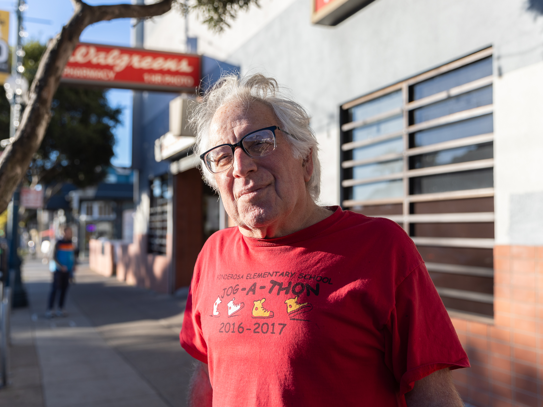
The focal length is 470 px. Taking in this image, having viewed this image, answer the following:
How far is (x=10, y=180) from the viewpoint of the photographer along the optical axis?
8.58 ft

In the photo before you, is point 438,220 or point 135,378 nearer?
point 438,220

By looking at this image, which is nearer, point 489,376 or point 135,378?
point 489,376

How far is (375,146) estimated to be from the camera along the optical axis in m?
5.20

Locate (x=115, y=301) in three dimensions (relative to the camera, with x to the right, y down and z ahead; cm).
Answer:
(-375, 237, 1117)

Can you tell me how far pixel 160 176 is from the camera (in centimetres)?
1286

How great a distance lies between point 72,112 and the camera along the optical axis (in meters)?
17.4

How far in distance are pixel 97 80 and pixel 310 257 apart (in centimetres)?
736

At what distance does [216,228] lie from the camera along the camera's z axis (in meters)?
11.4

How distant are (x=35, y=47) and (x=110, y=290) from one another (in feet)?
30.7

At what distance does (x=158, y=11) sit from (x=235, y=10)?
150 centimetres

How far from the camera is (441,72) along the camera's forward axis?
4.32 m

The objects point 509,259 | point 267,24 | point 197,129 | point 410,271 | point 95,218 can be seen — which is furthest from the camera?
point 95,218

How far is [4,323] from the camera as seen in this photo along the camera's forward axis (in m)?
5.56

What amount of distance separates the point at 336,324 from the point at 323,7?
484cm

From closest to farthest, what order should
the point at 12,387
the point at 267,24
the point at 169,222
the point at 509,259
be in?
the point at 509,259 < the point at 12,387 < the point at 267,24 < the point at 169,222

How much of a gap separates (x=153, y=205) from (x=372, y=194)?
942cm

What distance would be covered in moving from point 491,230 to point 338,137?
2228mm

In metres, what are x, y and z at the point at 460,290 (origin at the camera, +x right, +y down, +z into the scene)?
(1.70, 0.78, 4.21)

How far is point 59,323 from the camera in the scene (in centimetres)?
860

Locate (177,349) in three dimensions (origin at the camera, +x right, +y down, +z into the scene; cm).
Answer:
(-134, 208, 661)

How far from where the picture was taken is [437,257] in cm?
447

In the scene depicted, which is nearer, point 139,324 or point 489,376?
point 489,376
